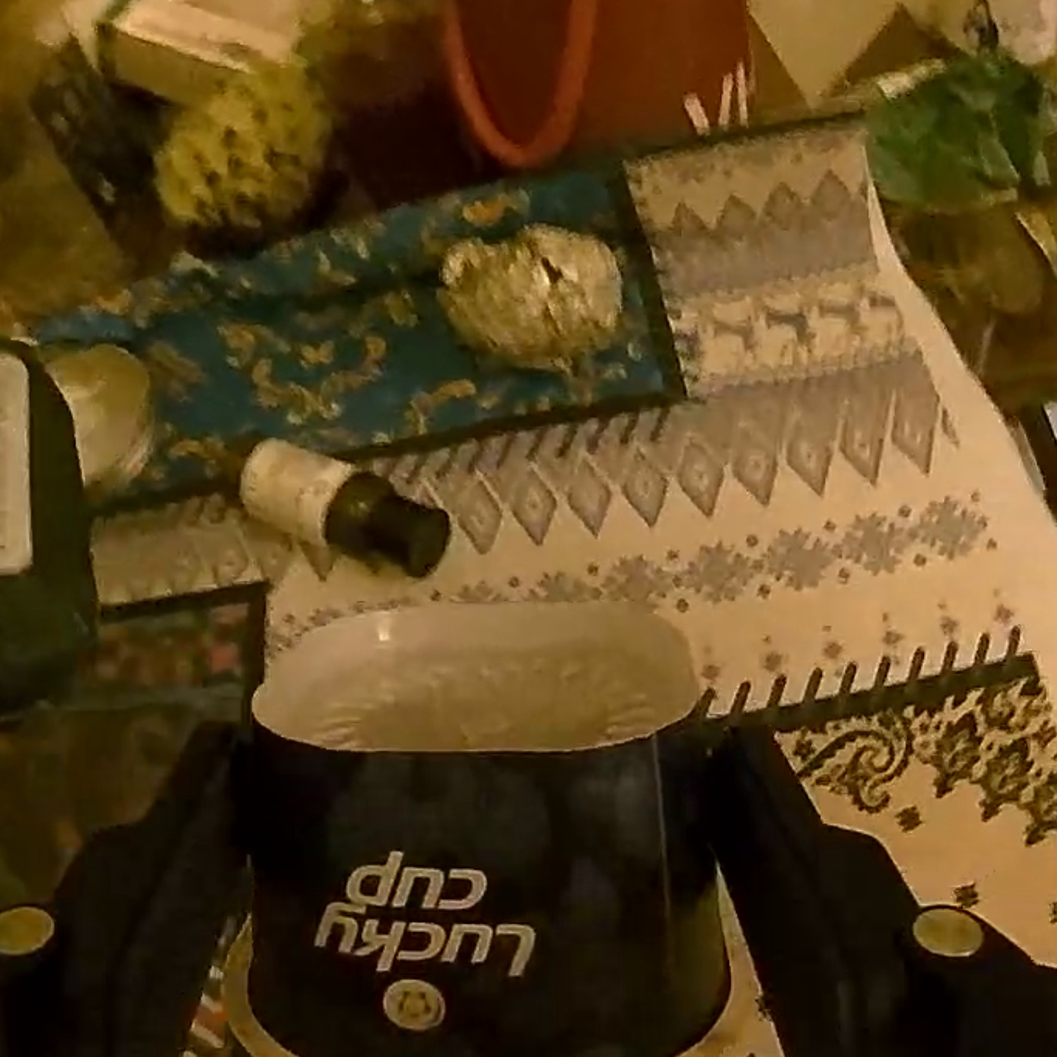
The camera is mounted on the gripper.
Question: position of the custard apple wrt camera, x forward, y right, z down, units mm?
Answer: (324, -85, -131)

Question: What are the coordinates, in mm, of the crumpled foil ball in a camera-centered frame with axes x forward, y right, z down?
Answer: (271, 18, -63)

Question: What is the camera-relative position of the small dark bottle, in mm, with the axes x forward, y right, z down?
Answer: (264, -35, -1)

